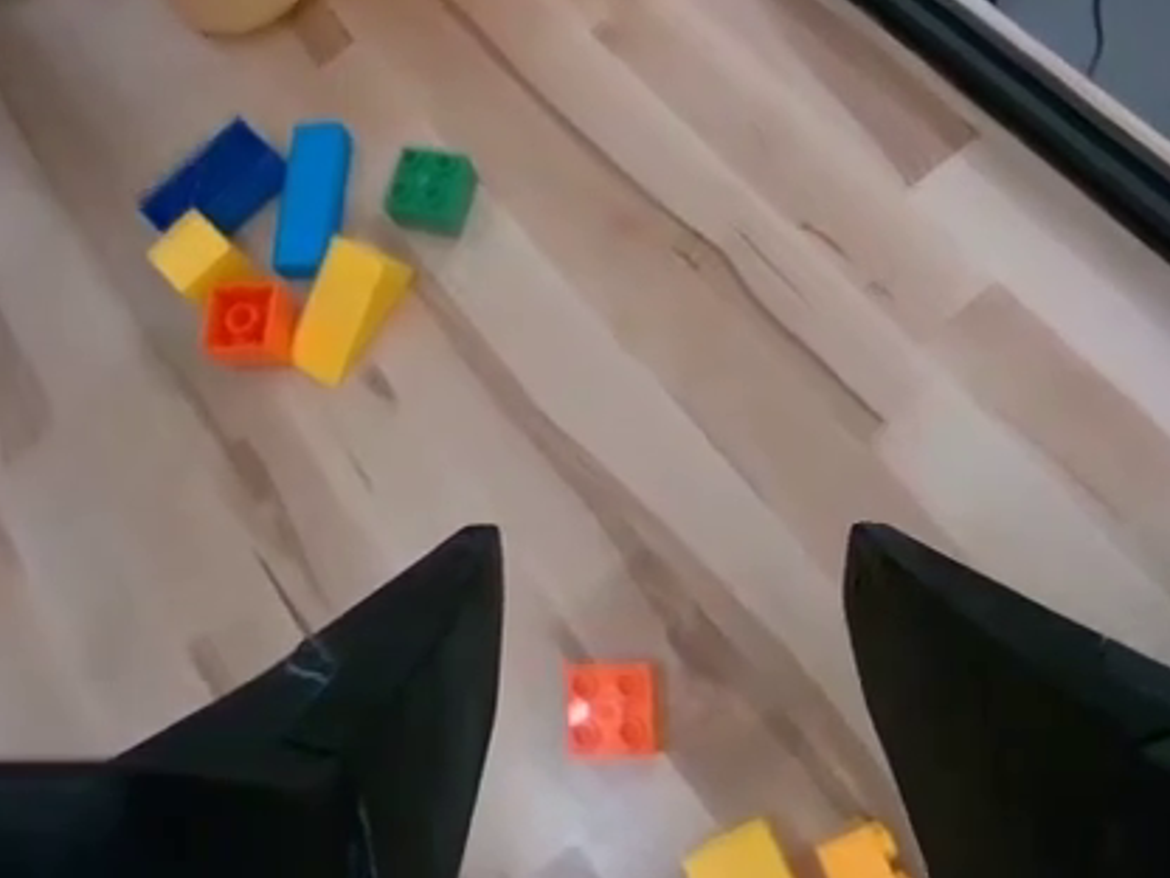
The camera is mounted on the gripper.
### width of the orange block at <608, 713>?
Probably around 3.2 cm.

